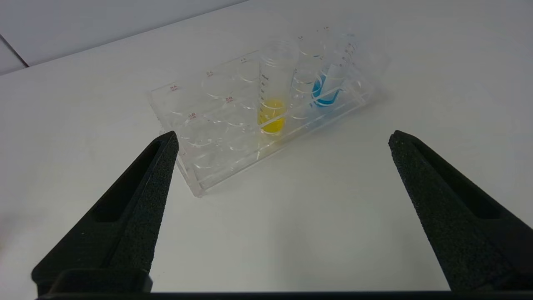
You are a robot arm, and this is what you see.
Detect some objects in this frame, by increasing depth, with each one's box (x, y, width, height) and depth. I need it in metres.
- tube with yellow liquid: [258, 39, 41, 96]; 0.202 m
- tube with blue liquid: [313, 35, 42, 72]; 0.242 m
- clear plastic tube rack: [149, 28, 240, 169]; 0.314 m

